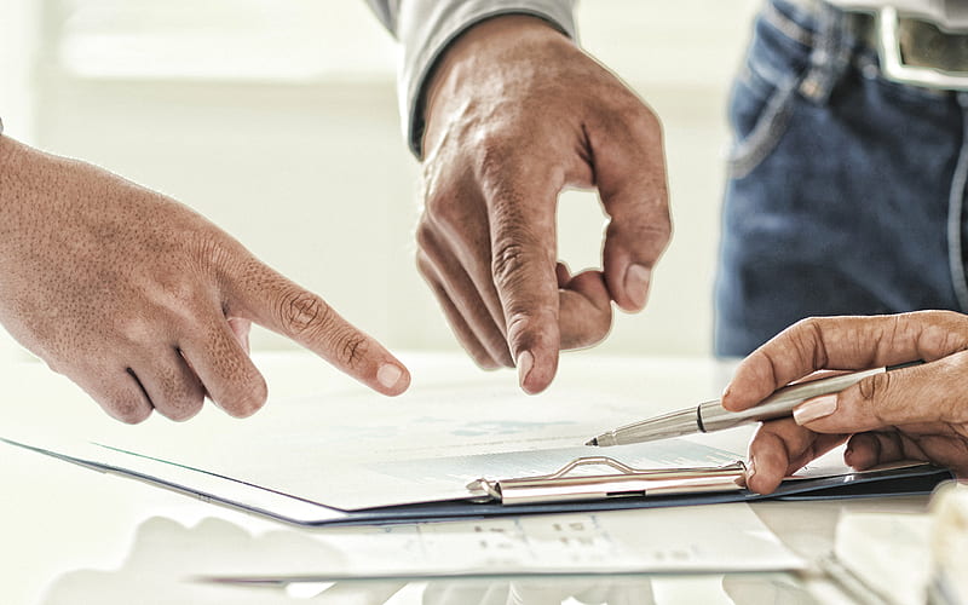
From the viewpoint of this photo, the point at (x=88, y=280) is 65.5 cm away.
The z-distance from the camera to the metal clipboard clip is 58.7 cm.
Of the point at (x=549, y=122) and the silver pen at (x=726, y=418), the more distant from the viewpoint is the point at (x=549, y=122).
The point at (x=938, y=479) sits 62.1 cm from the camera.
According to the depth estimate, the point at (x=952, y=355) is 61.9 cm from the camera.
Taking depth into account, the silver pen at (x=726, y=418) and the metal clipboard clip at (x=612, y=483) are 7.1 cm apart.
